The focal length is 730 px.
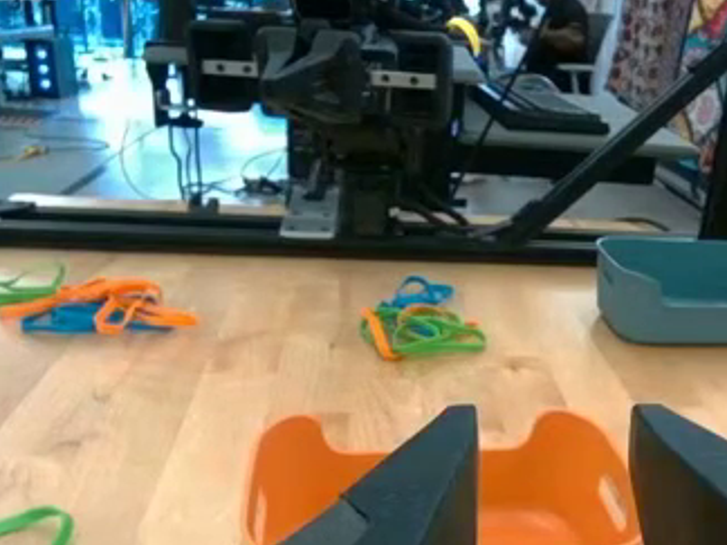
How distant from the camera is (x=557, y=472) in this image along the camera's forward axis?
333 mm

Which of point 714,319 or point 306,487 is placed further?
point 714,319

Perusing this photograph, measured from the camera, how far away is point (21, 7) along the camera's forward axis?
17.343ft

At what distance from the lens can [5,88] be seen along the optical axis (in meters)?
5.447

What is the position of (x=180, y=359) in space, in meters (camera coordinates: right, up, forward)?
(-0.119, -0.059, 0.508)

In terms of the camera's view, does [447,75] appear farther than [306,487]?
Yes

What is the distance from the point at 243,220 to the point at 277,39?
0.893 ft

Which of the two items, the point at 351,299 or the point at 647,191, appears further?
the point at 647,191

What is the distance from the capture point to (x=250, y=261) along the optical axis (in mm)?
695

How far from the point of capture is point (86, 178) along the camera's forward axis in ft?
13.480

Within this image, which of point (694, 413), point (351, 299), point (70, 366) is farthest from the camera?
point (351, 299)

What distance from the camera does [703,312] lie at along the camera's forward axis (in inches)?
20.58

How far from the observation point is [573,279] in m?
0.675

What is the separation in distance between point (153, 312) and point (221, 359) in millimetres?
83

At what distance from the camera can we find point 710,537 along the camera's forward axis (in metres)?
0.070

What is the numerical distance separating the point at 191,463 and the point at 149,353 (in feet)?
0.457

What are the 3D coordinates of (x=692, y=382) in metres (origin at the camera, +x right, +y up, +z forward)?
(0.234, -0.078, 0.485)

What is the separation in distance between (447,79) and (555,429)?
27.3 cm

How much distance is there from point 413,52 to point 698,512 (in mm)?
475

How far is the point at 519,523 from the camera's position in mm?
338

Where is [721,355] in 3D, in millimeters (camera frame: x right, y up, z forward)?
(277, -64, 525)

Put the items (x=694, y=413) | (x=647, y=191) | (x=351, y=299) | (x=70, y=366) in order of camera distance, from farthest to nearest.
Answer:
(x=647, y=191), (x=351, y=299), (x=70, y=366), (x=694, y=413)

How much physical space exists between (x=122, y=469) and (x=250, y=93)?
0.939ft
